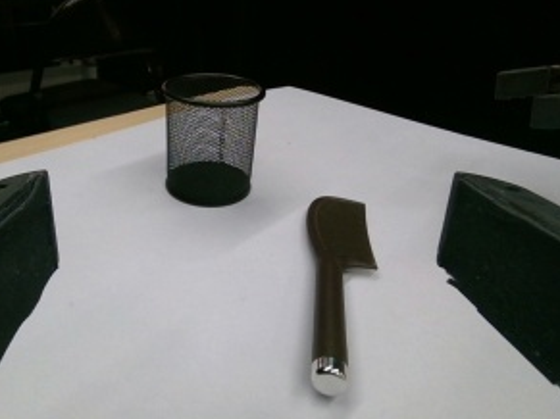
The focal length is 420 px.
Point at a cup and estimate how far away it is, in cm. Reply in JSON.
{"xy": [212, 137], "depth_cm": 34.7}
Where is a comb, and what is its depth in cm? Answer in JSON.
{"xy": [333, 275], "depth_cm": 28.3}
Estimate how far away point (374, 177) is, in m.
0.450
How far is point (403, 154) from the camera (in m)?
0.509
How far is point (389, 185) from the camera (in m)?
0.437
